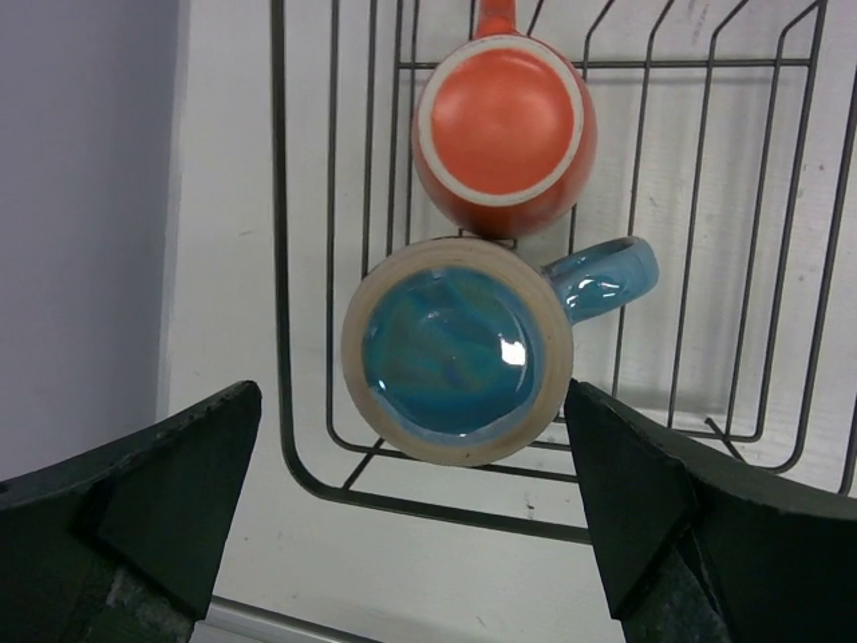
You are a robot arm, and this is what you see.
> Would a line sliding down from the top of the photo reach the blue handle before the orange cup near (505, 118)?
No.
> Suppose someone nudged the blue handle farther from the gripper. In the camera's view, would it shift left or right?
Right.
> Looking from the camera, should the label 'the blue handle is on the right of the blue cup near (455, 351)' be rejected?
No.
